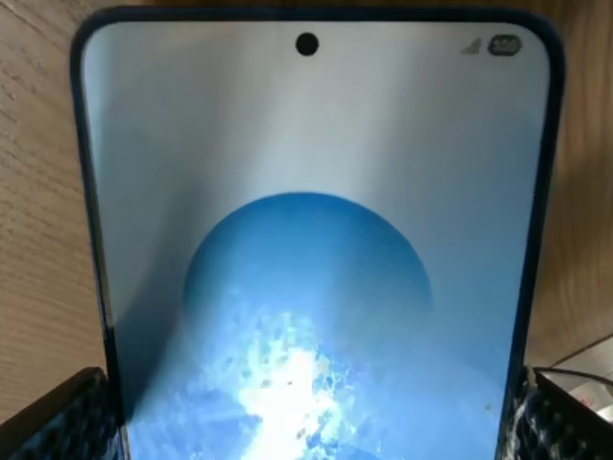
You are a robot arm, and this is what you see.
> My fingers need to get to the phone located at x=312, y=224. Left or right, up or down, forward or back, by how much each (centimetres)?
0.1 right / 3.8 up / 0.2 back
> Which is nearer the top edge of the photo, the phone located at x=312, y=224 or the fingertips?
the phone located at x=312, y=224
